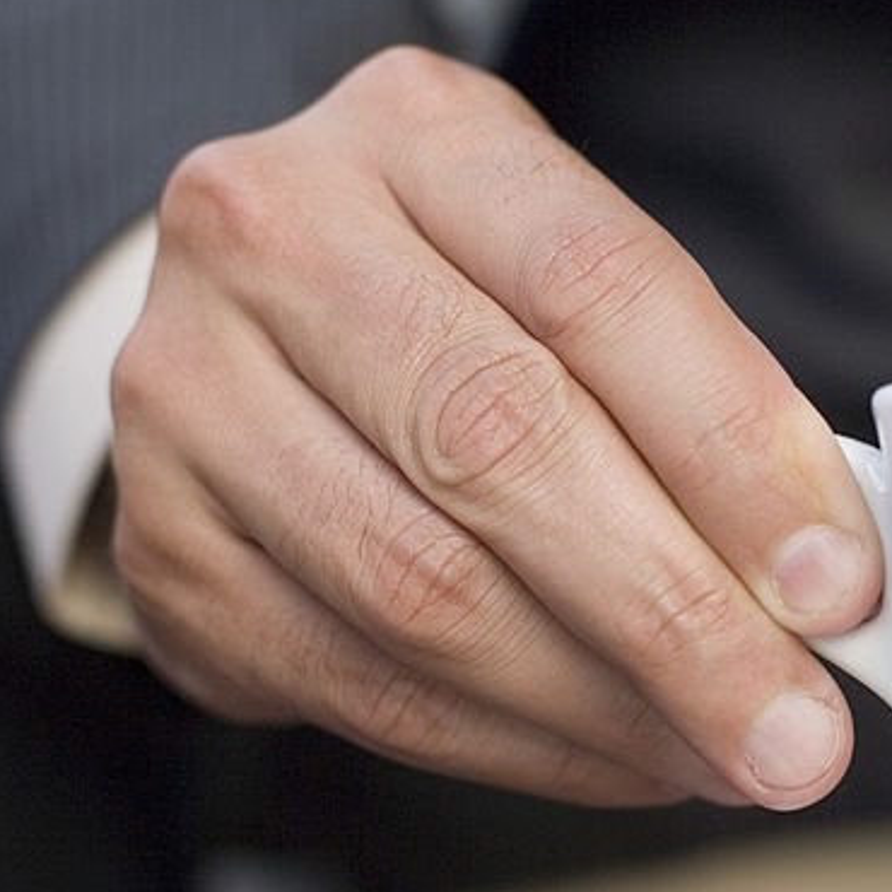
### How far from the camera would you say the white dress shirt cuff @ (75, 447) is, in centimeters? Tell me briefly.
56 centimetres from the camera.

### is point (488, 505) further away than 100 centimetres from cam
no

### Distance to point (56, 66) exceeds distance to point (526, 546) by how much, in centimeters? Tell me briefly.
About 14 centimetres.

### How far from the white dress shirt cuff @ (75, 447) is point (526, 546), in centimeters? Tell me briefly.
It's about 14 centimetres.

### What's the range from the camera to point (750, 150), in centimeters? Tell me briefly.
It's about 71 centimetres away.

